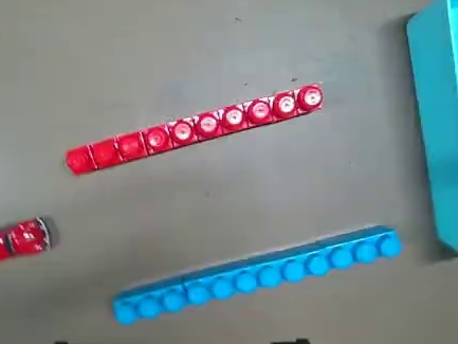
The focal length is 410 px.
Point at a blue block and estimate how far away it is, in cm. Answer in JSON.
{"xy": [291, 265], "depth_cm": 51.6}
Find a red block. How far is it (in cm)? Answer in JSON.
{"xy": [105, 150], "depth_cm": 48.3}
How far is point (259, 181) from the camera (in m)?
0.545
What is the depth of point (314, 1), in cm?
50.4
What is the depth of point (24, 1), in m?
0.491
